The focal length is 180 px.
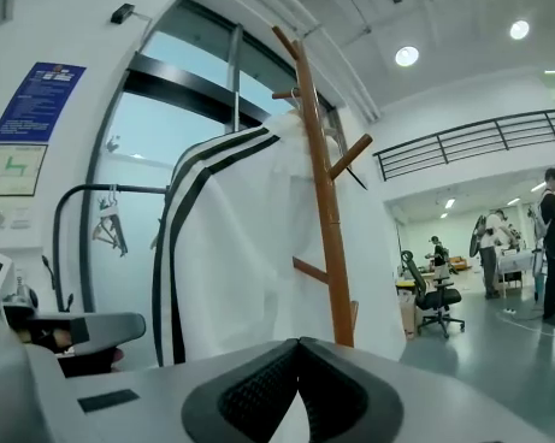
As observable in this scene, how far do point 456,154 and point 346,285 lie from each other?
200.35 inches

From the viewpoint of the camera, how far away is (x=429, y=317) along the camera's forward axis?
5.960 feet

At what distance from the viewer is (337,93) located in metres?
3.464

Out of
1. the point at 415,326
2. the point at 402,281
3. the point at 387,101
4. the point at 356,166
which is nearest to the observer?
the point at 415,326

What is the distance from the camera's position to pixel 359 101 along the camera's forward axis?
3.857m

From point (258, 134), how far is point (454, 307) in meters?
3.875

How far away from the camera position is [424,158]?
3476 millimetres

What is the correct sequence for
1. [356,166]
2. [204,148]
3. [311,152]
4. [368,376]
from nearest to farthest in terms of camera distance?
[368,376] → [204,148] → [311,152] → [356,166]

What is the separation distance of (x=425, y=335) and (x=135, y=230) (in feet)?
10.011

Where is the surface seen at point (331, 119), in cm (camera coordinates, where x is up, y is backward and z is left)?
(234.2, -383.0, -116.2)

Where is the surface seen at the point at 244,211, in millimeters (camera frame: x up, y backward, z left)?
(12, -220, 39)

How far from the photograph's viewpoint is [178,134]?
1.249 m

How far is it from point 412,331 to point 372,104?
497.0cm

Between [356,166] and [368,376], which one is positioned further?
[356,166]

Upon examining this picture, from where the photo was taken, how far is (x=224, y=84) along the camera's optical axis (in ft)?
5.448

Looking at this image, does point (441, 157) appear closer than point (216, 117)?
No

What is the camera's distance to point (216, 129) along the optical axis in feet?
4.943

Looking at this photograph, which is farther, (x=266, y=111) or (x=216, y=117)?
(x=266, y=111)

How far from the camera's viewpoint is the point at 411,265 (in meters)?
2.037

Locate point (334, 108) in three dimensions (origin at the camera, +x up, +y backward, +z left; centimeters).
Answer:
(267.2, -387.6, -124.1)

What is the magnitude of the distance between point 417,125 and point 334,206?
5.239 m

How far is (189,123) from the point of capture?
1.334 meters

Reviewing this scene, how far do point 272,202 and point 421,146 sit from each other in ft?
16.490
